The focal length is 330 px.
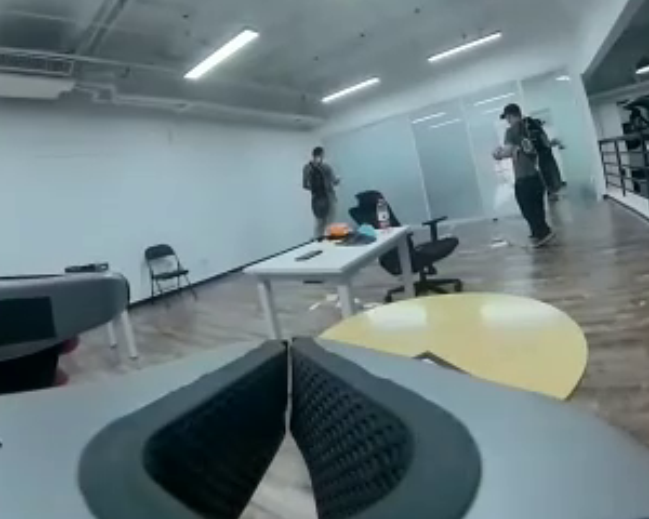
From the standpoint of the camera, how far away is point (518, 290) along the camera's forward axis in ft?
8.45

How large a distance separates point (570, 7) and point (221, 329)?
6.37m

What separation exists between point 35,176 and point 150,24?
2414 millimetres

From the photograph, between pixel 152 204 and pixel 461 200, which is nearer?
pixel 152 204

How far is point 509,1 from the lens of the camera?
4.01 metres

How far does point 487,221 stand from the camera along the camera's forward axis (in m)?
5.52

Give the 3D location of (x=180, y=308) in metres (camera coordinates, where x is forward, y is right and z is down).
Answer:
(3.892, -1.754, 0.654)

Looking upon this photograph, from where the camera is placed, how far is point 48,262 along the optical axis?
10.384 feet

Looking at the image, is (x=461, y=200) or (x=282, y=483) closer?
(x=282, y=483)

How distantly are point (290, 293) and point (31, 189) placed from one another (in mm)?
3357

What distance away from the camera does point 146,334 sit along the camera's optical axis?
309.8cm

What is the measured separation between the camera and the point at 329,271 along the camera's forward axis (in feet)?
4.67

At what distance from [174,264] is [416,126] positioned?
195.18 inches

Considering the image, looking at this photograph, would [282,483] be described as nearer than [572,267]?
Yes

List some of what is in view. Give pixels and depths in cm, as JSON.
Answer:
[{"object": "yellow table", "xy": [470, 338], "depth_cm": 70.9}]

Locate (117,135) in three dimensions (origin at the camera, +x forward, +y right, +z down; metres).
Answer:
(3.751, -2.861, -1.611)

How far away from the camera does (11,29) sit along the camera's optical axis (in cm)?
195.0

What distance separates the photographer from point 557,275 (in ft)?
8.59
